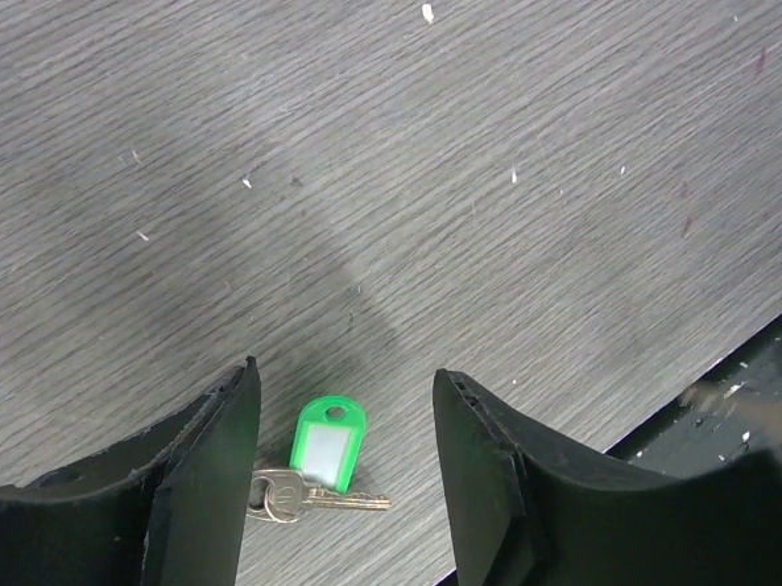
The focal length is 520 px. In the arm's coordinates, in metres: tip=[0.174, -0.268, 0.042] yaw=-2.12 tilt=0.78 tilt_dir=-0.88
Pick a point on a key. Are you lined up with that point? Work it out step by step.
Key: pixel (290, 495)
Spot straight below the gripper: (323, 360)
Gap right in the picture ≈ -0.013 m
Gap up in the picture ≈ -0.046 m
Picture right, in the arm's axes = (cos(yaw), sin(yaw)) = (cos(-2.12), sin(-2.12)) = (-0.522, -0.853)
Picture up, in the arm's axes = (-sin(yaw), cos(yaw)) = (0.853, -0.522)
Move = gap right × picture right + gap up × picture up = -0.013 × (-0.522, -0.853) + (-0.046) × (0.853, -0.522) = (-0.032, 0.035) m
New position = tip + move = (0.174, -0.268) + (-0.032, 0.035) = (0.142, -0.233) m
Length of the move = √((-0.032)² + 0.035²) = 0.047 m
Lined up (within 0.02 m)? 0.047 ≥ 0.02, so no
